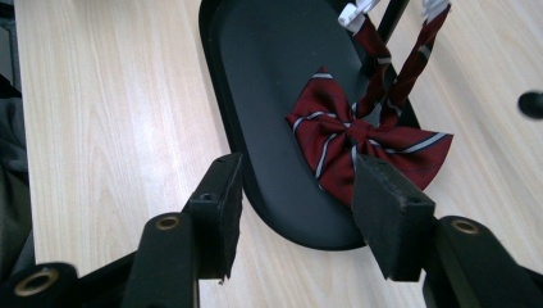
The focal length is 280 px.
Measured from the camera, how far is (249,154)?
260 millimetres

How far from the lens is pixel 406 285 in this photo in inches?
8.92

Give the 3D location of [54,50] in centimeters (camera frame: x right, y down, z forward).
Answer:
(-24.1, -11.5, 30.8)

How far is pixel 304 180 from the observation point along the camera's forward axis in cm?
25.0

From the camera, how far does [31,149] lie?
0.914 feet

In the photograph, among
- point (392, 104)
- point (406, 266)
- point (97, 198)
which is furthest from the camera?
point (97, 198)

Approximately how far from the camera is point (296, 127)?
0.247 metres

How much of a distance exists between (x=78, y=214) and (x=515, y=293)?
0.307m

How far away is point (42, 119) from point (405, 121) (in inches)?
14.00

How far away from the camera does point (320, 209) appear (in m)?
0.242

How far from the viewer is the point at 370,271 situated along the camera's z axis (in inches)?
9.09

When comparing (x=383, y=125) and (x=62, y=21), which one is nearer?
(x=383, y=125)

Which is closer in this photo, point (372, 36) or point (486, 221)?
point (372, 36)

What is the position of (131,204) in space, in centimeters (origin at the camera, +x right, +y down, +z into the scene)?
(-13.0, 4.7, 25.7)

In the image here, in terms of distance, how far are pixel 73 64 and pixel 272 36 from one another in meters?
0.218

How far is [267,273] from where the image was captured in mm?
234

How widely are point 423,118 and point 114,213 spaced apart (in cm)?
30.0
